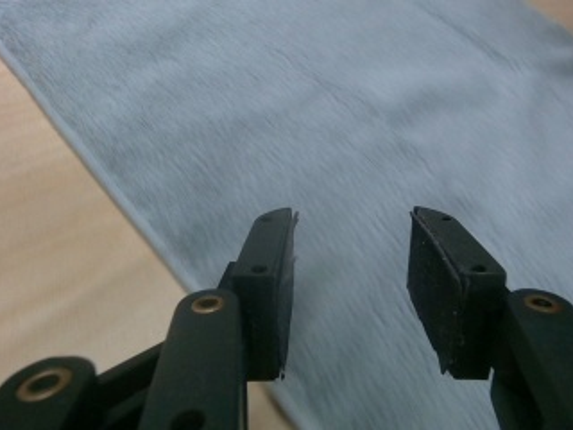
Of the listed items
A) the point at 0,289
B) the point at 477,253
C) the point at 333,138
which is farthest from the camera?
the point at 333,138

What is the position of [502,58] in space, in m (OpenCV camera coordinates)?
(0.150, -0.109, 0.258)

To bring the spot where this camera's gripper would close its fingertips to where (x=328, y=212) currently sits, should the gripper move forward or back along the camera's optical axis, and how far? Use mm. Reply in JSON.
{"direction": "forward", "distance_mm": 55}

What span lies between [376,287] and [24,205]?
0.447 ft

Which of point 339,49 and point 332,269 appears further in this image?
point 339,49

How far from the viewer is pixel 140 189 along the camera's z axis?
0.528 feet

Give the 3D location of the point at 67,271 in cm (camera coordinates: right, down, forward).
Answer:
(-7.5, 1.9, 13.9)

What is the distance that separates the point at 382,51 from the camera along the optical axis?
238 millimetres

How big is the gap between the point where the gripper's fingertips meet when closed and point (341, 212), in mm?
56

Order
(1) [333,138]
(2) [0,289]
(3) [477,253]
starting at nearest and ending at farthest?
1. (3) [477,253]
2. (2) [0,289]
3. (1) [333,138]

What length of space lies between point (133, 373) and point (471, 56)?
0.27 m

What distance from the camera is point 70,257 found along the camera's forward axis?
0.14m

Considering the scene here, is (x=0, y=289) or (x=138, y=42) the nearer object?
(x=0, y=289)

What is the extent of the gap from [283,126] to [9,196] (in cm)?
11.4

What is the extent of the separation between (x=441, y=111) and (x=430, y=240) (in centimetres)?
15.4

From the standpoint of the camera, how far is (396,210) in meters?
0.17

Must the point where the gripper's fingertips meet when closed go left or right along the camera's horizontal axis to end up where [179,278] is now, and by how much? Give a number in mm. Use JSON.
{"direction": "left", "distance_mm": 56}

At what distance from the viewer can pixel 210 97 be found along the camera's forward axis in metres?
0.19

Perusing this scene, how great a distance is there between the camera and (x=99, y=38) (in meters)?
0.20

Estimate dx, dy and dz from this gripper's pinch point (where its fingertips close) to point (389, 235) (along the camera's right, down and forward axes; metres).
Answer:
(0.026, 0.001, 0.052)

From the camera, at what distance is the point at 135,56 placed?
201mm

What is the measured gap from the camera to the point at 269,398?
0.13 metres

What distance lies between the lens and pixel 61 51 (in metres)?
0.19

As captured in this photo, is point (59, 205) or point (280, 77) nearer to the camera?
point (59, 205)

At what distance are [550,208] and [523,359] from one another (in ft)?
0.54

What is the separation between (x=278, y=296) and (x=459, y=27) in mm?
277

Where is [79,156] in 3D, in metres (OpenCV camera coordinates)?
(-0.084, -0.024, 0.165)
